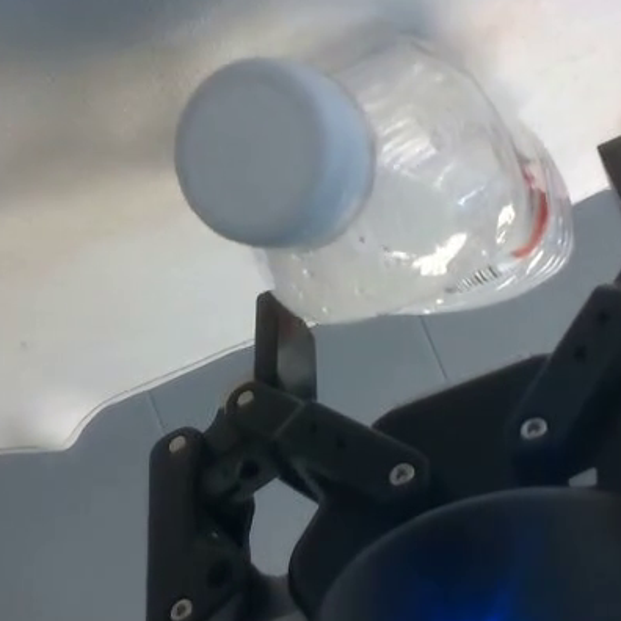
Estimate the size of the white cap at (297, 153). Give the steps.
Real size ≈ 3.6 cm
Opposite edges: (176, 153), (374, 153)
Size in the image = 374 - 176 = 198 px
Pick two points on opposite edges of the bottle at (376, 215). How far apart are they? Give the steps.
Real size ≈ 5.7 cm
Opposite edges: (354, 58), (391, 313)
Size in the image = sqrt((391 - 354)^2 + (313 - 58)^2) = 258 px
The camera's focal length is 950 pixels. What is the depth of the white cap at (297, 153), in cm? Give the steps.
Depth = focal length * real size / size in the image = 950 * 3.6 / 198 = 17.3 cm
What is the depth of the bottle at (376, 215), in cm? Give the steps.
Depth = focal length * real size / size in the image = 950 * 5.7 / 258 = 21.0 cm
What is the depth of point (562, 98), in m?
0.345
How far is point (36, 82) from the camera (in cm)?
17.3
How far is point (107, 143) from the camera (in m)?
0.215
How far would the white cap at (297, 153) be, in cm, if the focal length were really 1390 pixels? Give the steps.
Depth = focal length * real size / size in the image = 1390 * 3.6 / 198 = 25.3 cm
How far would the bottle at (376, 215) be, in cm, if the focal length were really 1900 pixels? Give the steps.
Depth = focal length * real size / size in the image = 1900 * 5.7 / 258 = 42.0 cm
